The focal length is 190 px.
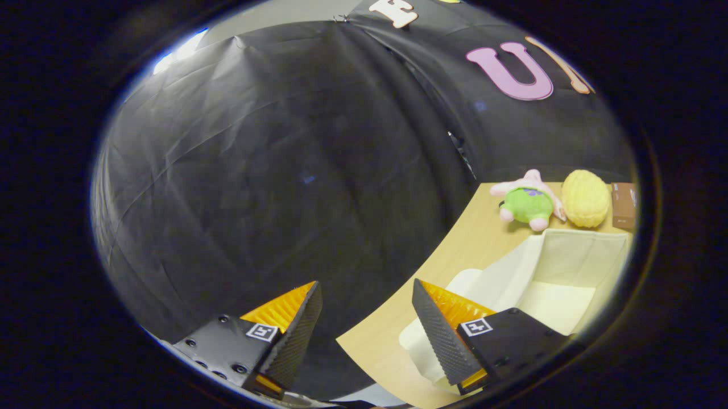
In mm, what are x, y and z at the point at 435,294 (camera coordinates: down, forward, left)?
(66, 112, -47)

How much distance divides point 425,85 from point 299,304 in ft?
3.077

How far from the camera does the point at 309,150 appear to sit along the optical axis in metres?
0.471

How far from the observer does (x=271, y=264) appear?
431 millimetres

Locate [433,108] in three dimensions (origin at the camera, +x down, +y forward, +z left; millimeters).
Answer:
(-507, 644, -278)

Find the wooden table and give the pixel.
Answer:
[455,255]

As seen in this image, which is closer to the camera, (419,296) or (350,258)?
(419,296)

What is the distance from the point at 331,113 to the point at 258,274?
0.575 metres

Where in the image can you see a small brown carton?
(624, 204)

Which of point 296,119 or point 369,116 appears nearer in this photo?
point 296,119

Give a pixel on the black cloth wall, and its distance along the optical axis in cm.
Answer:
(273, 188), 43.5 cm

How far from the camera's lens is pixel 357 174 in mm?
538

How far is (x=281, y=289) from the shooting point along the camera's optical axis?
1.444 ft

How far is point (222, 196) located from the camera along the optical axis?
0.371 m

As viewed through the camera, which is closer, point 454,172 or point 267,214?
point 267,214

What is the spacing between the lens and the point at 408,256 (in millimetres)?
624

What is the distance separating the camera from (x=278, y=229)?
0.445m

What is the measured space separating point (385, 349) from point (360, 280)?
0.264 m

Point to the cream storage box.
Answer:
(569,267)

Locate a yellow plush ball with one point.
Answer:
(585, 199)

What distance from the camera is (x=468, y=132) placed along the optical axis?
66.7 centimetres

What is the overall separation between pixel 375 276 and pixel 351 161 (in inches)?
16.41
